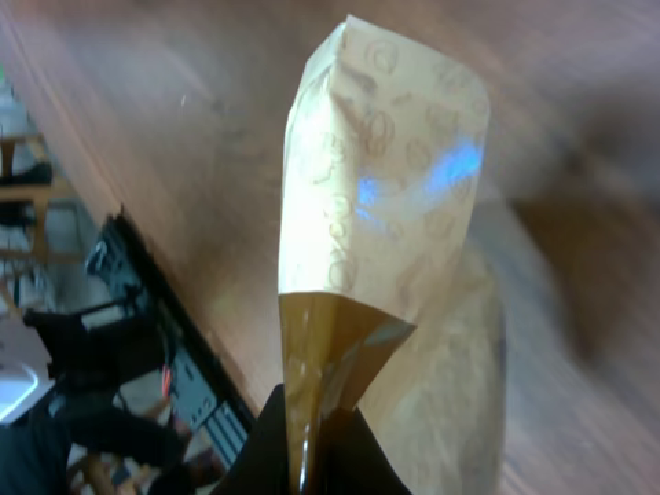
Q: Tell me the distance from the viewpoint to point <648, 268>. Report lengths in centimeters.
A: About 22.8cm
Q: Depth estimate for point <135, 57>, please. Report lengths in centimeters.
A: About 46.6cm
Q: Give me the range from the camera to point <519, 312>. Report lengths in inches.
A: About 10.6in
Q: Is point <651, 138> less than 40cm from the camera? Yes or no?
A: Yes
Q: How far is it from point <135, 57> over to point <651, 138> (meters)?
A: About 0.464m
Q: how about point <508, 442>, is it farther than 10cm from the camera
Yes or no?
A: Yes
